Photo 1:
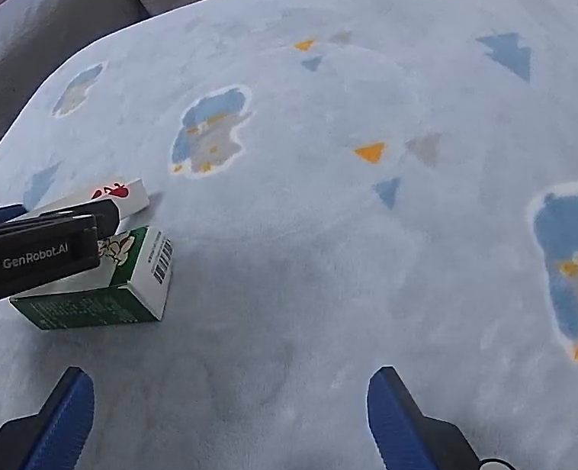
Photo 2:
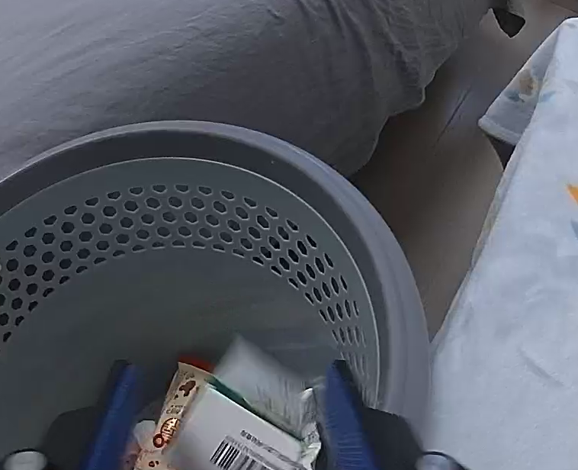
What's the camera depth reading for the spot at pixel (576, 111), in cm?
27.5cm

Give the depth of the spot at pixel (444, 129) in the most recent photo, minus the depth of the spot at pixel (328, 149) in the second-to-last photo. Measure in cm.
73.3cm

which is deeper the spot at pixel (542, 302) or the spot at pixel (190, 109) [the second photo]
The spot at pixel (190, 109)

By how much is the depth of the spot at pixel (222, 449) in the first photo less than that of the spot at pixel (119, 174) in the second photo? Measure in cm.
9.7cm

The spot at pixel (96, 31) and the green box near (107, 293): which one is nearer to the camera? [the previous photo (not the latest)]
The green box near (107, 293)

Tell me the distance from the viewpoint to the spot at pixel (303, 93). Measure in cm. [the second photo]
44.9cm

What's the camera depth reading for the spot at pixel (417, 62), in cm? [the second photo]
61.6cm

